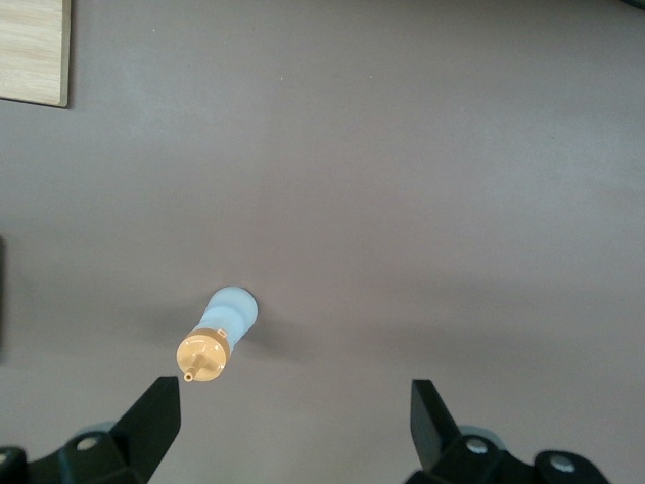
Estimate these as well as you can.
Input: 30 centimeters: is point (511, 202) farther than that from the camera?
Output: yes
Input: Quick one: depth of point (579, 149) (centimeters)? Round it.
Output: Maybe 54 centimeters.
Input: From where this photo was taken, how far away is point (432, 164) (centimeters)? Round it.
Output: Estimated at 54 centimeters.
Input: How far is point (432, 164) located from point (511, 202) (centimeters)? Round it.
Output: Close to 13 centimeters.
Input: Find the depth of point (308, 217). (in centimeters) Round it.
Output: 55 centimeters or so.
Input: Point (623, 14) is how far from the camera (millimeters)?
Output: Looks like 513 millimeters.
